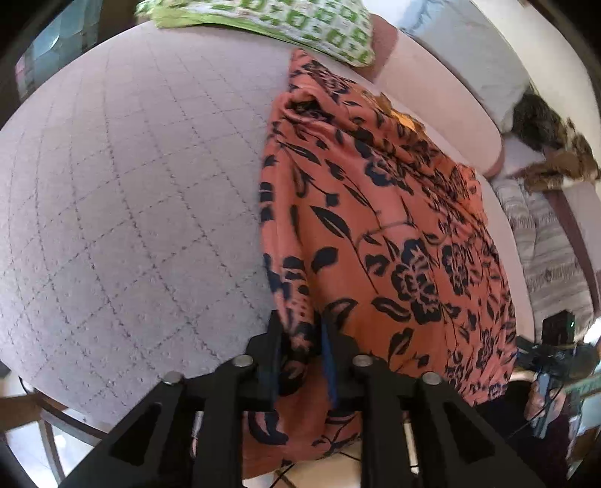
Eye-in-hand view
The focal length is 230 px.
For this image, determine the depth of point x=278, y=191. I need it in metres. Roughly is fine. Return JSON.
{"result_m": 0.15}
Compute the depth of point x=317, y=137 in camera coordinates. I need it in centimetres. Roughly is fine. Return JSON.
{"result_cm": 20}
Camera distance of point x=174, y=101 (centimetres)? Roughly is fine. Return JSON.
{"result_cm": 14}
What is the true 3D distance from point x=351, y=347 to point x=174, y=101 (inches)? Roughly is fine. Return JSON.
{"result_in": 9}
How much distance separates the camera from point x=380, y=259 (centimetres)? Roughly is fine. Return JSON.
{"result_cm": 16}
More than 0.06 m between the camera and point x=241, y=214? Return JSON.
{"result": true}
